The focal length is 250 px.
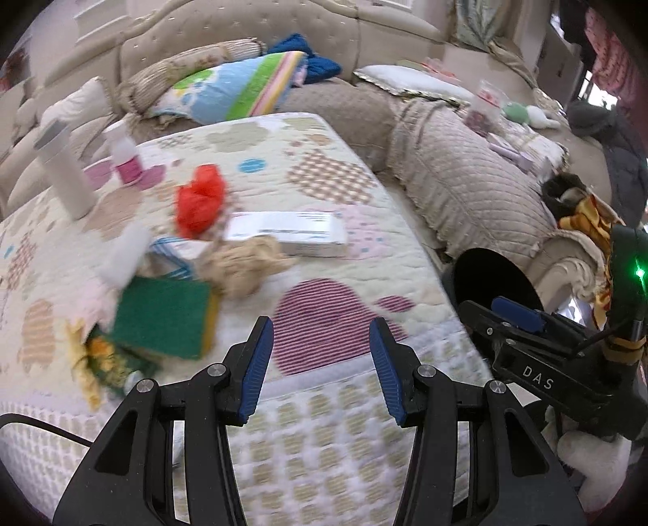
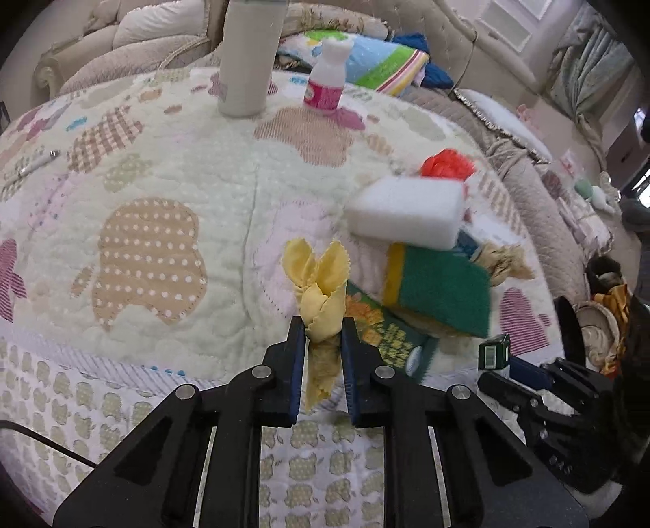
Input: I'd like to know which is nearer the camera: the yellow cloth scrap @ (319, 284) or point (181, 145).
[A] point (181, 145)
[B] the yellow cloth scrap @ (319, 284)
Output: B
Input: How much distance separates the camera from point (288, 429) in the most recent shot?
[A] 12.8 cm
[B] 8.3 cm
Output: A
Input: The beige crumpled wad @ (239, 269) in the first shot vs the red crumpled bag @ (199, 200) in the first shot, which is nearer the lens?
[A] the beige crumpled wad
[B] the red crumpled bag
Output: A
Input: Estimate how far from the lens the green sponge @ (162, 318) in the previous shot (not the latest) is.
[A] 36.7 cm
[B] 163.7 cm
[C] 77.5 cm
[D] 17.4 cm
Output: D
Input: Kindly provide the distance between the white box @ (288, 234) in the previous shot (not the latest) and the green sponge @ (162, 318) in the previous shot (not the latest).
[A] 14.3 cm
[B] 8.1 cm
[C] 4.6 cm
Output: A
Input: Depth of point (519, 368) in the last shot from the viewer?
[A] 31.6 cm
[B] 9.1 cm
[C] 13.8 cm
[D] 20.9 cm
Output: C
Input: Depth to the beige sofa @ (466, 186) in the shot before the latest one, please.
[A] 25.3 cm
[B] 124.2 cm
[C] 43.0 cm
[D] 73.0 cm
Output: D
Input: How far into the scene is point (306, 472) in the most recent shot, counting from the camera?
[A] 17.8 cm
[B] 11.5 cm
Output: B
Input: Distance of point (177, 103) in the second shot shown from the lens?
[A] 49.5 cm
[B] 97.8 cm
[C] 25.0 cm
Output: C
